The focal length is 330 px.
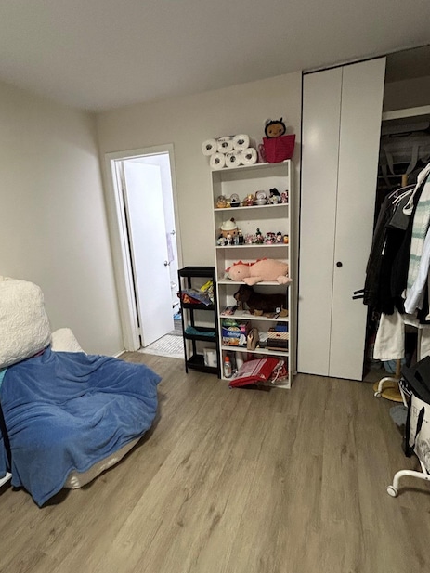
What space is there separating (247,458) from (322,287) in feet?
4.86

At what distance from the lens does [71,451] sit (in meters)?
1.71

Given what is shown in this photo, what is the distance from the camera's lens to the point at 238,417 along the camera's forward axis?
2.46 metres

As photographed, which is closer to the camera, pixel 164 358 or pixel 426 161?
pixel 426 161

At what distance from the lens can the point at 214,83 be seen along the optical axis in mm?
2648

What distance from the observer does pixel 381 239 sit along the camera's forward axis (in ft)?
7.17

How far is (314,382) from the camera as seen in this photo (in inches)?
115

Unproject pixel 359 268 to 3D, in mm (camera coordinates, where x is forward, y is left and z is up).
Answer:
(2697, -1126, 136)

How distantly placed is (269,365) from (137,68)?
7.93 ft

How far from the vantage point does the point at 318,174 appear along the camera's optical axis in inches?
105

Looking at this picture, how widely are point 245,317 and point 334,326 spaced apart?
2.45 ft

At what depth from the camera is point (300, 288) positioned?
9.50 feet

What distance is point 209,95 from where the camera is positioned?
2823mm

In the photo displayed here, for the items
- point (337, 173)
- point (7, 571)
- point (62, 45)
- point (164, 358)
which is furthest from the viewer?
point (164, 358)

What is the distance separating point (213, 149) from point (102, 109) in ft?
4.08

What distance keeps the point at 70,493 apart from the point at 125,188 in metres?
2.71

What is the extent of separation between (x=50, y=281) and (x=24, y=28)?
1.68 meters

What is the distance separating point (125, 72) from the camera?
2.30 meters

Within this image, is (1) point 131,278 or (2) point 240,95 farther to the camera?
(1) point 131,278

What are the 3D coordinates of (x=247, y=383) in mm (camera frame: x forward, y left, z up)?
(2721, -255, -792)

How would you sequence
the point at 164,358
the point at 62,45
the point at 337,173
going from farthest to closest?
the point at 164,358, the point at 337,173, the point at 62,45

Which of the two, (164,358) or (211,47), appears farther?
(164,358)

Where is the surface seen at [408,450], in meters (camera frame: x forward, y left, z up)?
(2.02, -1.13, -0.97)
